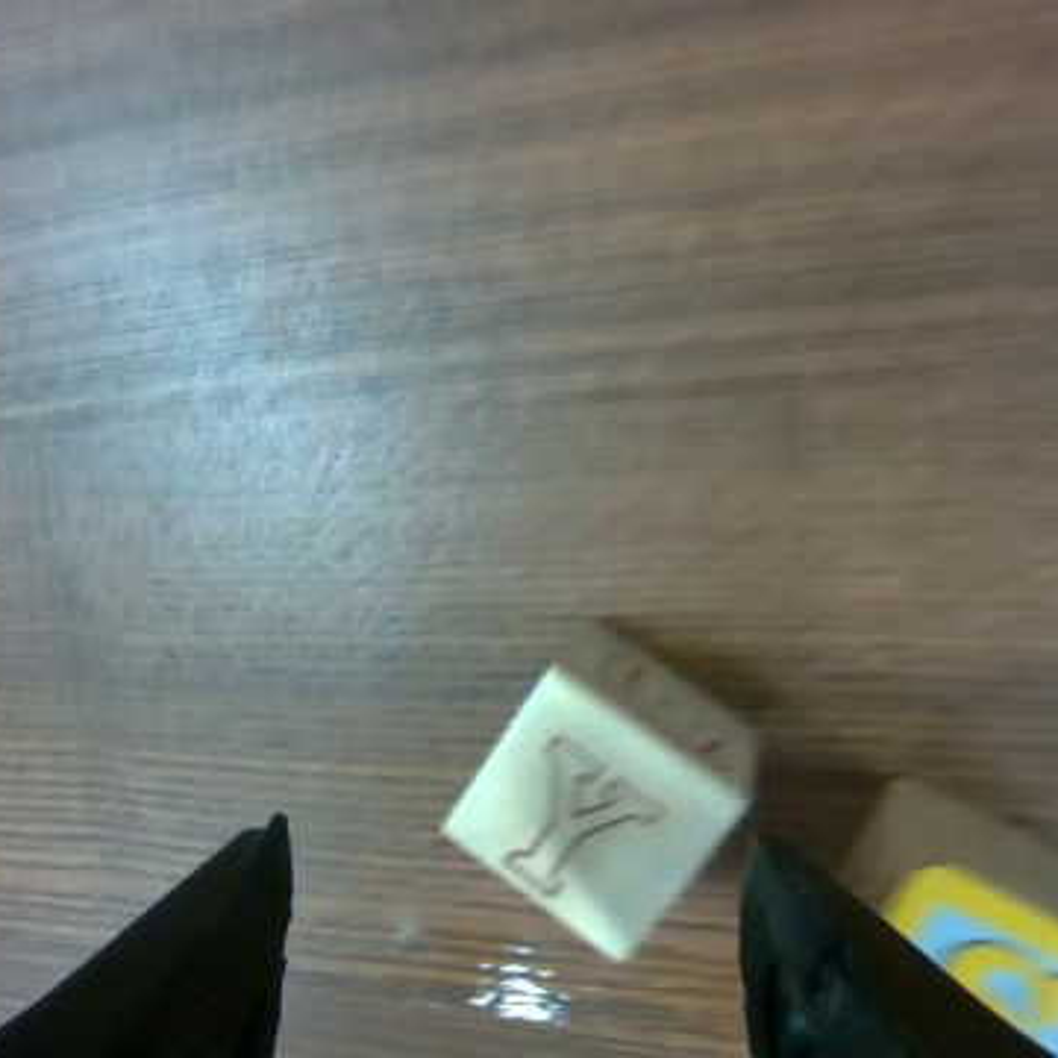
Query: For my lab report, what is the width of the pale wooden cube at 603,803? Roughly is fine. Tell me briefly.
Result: The real-world width of the pale wooden cube at 603,803 is close to 3cm.
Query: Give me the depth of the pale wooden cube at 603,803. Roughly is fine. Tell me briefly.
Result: From the lens, the pale wooden cube at 603,803 is about 13cm away.
